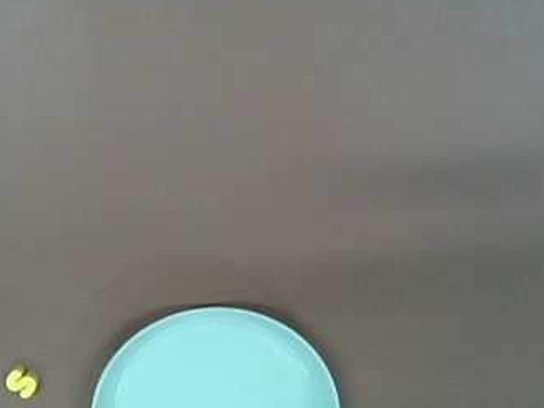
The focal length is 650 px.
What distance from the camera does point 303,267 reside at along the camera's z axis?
0.51 meters

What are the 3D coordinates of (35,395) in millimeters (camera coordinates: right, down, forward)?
(-194, 157, 512)

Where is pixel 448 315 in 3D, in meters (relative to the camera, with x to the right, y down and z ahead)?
(0.140, 0.089, 0.533)

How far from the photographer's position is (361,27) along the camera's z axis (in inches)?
18.79

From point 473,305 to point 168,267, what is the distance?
24.6 centimetres

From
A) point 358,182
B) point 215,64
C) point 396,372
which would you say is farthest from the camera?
point 396,372

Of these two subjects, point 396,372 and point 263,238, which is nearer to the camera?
point 263,238

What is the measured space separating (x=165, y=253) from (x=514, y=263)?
0.907 feet

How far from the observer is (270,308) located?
517 mm

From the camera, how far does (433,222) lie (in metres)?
0.52

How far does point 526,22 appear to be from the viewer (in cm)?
49.0

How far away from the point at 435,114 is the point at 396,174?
0.05 m

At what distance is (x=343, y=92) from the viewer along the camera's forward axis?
0.49 metres

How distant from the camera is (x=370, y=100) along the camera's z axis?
49.0 cm

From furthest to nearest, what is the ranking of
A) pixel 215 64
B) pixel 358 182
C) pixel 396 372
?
pixel 396 372 > pixel 358 182 > pixel 215 64

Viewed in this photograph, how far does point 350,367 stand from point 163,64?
0.930 ft

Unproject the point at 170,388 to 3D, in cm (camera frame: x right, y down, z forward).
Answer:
(-8.3, 15.0, 51.9)

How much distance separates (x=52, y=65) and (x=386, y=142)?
25.6cm

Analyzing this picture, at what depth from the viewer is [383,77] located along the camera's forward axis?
48.7cm

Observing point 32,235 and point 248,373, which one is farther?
point 248,373

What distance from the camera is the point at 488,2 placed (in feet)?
1.58

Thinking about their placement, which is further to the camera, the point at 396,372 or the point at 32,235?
the point at 396,372

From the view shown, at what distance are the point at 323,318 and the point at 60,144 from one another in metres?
0.25
